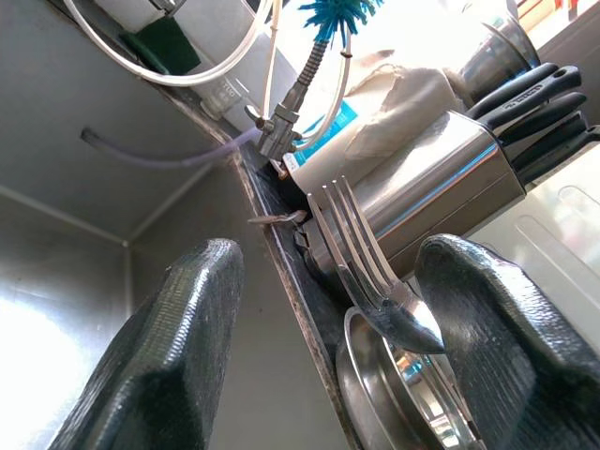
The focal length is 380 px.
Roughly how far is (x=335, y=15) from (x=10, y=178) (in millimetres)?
417

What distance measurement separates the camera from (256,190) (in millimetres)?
460

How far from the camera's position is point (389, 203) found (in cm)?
40.7

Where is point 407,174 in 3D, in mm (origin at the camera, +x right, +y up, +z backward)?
(117, 58, -411)

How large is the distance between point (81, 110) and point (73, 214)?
0.156 m

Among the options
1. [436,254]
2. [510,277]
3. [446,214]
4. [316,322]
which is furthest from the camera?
[446,214]

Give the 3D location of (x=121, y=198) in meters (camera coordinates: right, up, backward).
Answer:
(-0.251, 0.040, -0.514)

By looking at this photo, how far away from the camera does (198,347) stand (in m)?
0.064

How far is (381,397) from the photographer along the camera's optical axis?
262 mm

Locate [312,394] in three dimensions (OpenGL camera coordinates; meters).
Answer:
(0.008, -0.133, -0.295)

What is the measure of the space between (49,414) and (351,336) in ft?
0.952

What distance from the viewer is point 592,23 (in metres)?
0.587

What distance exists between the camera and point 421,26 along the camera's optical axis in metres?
0.533

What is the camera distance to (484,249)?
0.270 ft

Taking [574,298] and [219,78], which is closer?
[219,78]

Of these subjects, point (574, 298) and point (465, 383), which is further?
point (574, 298)

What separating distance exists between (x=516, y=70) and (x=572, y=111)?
10.9 centimetres

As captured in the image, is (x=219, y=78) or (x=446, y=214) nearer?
(x=446, y=214)

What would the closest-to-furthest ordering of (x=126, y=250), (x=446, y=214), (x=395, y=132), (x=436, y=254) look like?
(x=436, y=254)
(x=446, y=214)
(x=395, y=132)
(x=126, y=250)

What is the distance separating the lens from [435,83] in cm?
46.6

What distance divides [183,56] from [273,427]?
42.6cm

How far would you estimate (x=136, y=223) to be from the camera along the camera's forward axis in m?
0.550

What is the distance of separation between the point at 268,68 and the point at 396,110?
0.544 ft
